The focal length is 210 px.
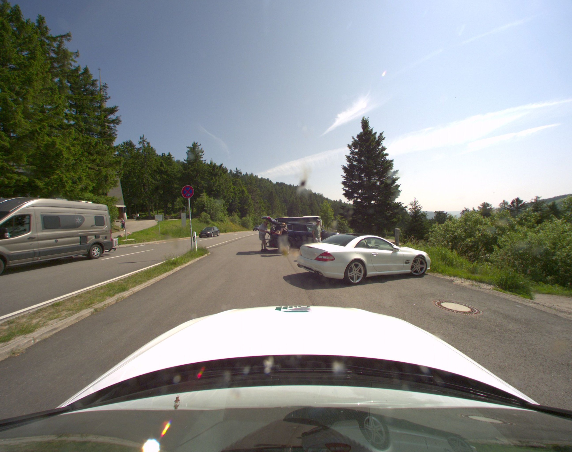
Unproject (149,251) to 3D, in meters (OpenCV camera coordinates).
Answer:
(-8.51, 1.59, 13.02)

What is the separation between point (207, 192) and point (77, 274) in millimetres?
54009

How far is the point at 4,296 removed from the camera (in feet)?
15.1

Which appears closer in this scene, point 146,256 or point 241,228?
point 146,256

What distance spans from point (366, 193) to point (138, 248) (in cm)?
1848

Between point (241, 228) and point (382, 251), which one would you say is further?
point (241, 228)

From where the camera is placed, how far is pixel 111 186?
87.9 feet

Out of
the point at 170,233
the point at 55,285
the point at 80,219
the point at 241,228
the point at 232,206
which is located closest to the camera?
the point at 55,285

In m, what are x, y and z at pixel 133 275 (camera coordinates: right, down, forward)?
(-4.42, 1.43, 6.05)

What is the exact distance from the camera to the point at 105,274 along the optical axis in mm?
6706

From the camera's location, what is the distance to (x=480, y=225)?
18.8m

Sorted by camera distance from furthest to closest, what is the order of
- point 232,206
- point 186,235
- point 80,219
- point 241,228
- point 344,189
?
point 232,206, point 241,228, point 186,235, point 344,189, point 80,219

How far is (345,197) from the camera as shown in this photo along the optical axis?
22248mm

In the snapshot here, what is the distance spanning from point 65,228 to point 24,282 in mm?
3806

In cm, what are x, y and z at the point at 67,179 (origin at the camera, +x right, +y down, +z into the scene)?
(-1737, -344, 1673)

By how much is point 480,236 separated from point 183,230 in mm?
34414

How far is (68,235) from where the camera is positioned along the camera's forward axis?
8812 mm

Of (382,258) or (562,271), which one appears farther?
(562,271)

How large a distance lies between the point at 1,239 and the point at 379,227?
21.7 metres

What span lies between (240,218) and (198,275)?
241ft

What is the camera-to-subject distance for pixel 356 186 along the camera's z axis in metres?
19.3

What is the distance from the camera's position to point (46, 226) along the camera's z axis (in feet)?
26.3

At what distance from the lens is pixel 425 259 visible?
22.4 ft
